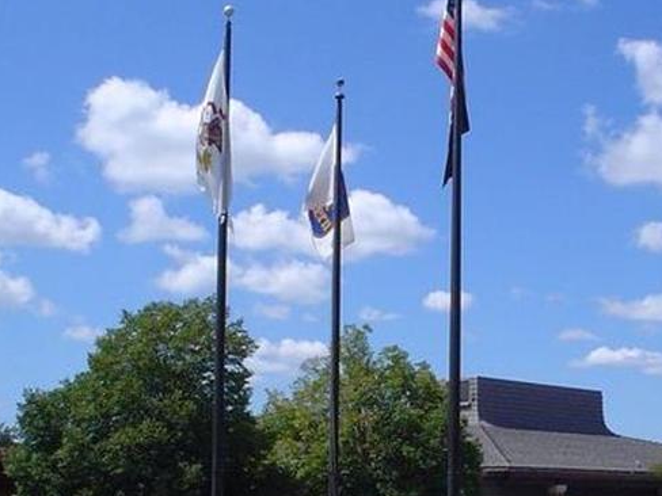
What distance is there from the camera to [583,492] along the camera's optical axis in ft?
204

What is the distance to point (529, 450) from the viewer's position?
198 ft

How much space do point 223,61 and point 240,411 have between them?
18473 mm

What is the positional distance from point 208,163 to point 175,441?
16.0 meters

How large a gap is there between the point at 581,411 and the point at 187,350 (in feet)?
116

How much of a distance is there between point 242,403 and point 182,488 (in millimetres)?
3898

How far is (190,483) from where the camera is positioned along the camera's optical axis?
37.8 m

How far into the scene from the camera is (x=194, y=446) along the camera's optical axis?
38559 millimetres

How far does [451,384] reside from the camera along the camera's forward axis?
19272 mm

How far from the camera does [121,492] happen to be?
38.0 metres

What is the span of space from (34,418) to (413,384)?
14142 millimetres

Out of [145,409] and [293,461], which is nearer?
[145,409]

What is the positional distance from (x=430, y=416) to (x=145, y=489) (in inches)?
493

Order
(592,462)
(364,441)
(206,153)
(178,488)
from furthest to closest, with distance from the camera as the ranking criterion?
(592,462) > (364,441) > (178,488) > (206,153)

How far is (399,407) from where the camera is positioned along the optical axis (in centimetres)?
4670

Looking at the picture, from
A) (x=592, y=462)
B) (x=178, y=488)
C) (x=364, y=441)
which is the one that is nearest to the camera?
(x=178, y=488)

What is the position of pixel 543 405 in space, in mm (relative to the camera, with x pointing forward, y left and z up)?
(67383, -10833, -8068)

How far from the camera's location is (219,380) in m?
22.5

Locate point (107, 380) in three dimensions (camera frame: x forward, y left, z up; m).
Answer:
(39.22, 6.47, -3.86)

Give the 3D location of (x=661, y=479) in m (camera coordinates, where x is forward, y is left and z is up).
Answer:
(63.27, -15.97, -11.19)

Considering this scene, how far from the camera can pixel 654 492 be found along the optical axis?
215 ft

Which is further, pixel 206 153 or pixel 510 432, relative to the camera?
pixel 510 432

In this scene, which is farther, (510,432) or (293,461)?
(510,432)
